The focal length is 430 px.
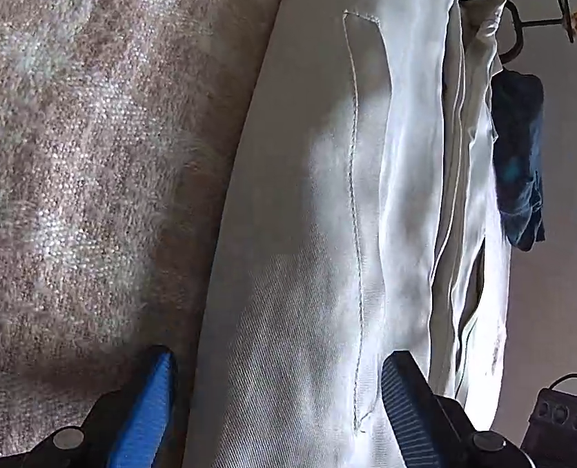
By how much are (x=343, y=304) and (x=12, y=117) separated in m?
0.116

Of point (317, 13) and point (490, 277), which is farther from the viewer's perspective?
point (490, 277)

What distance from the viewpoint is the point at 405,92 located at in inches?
7.95

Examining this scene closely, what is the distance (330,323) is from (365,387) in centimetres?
4.1

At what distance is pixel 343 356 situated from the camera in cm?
14.3

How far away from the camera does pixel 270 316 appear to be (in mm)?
127

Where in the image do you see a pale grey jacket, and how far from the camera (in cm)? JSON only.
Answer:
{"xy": [346, 227], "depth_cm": 14.4}

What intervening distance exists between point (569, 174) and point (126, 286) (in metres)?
1.671

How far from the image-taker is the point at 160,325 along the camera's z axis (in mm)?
121

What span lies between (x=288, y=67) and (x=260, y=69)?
0.013 metres

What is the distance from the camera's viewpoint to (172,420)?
0.120 m

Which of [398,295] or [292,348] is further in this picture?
[398,295]

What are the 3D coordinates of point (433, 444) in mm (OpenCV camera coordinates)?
(29, 42, 74)

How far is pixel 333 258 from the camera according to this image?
0.140 metres

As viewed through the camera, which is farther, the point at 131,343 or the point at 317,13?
the point at 317,13

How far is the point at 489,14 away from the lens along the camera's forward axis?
336 mm

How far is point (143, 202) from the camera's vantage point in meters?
0.119

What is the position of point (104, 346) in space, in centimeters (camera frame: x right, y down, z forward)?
(-5.0, 3.0, 10.6)
